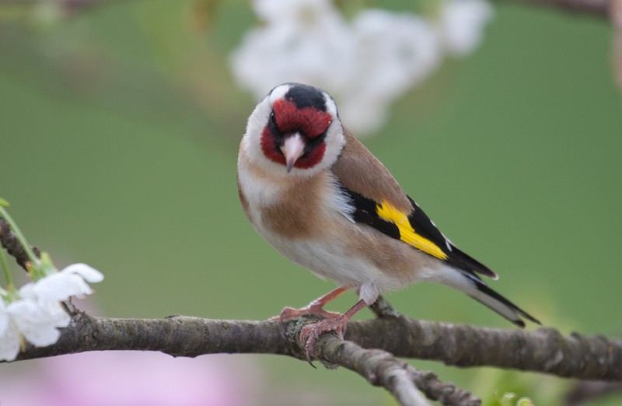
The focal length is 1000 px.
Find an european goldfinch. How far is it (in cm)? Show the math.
Position in the image: (342, 211)
Endpoints: (249, 123), (522, 326)
Span in pixels = √((522 − 249)² + (326 − 123)²) = 340 px
True span ≈ 10.8 cm
Depth = focal length × true span / span in pixels = 1000 × 10.8 / 340 = 31.8 cm
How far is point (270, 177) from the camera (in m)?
0.312
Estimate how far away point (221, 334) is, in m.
0.262
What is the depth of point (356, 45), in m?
0.350
